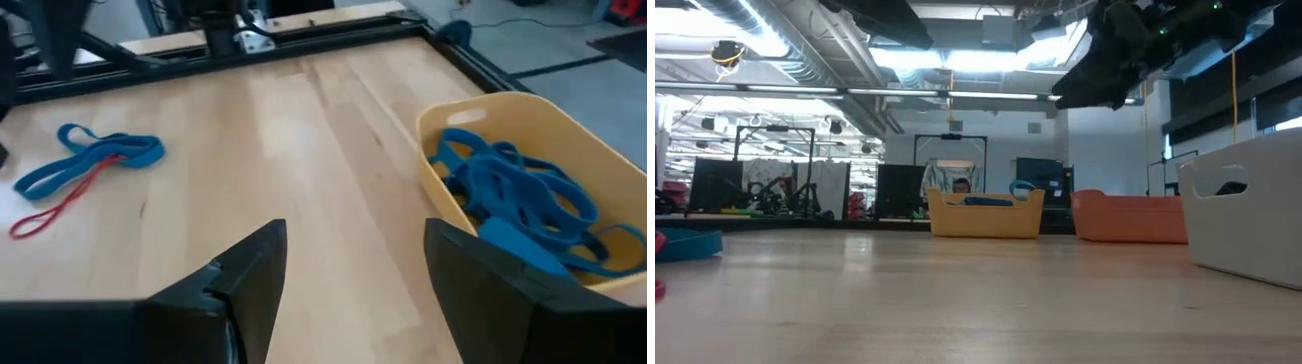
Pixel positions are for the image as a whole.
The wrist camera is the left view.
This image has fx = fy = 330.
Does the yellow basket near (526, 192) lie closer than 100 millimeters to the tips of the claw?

no

